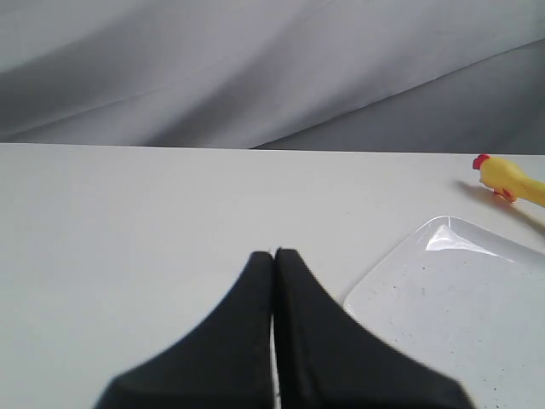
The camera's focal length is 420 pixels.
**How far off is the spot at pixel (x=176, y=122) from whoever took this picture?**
Approx. 86.5 centimeters.

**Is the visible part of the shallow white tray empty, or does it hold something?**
The visible part of the tray is empty.

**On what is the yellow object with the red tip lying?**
The yellow object is lying on the white tabletop.

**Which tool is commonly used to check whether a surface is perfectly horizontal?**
A spirit level

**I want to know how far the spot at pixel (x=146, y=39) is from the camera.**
Approx. 77.1 centimeters.

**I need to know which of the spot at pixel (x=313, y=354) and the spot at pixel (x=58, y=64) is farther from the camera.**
The spot at pixel (x=58, y=64).

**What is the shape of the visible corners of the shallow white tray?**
Rounded

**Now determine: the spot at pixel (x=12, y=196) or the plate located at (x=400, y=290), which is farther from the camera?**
The spot at pixel (x=12, y=196).

